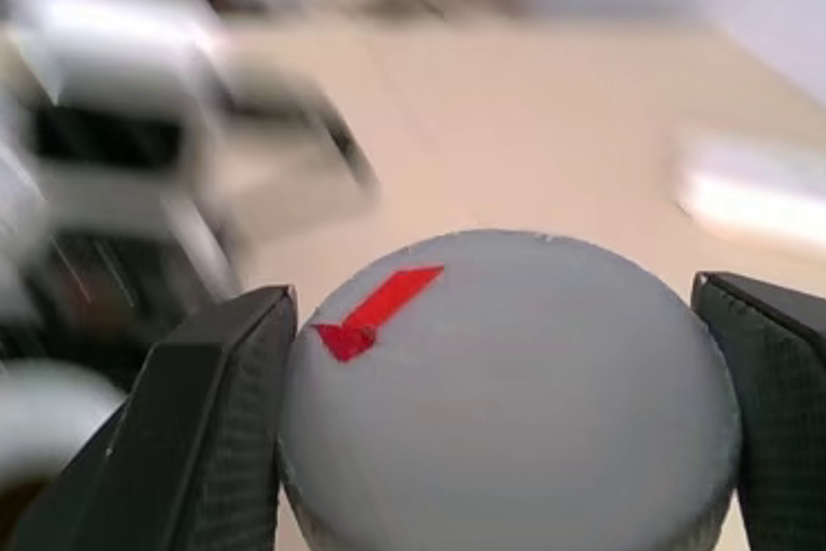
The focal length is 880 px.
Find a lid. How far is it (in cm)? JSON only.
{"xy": [500, 434], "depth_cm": 8.5}
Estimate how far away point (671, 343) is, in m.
0.09
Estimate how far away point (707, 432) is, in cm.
8.5
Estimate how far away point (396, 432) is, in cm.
8.6
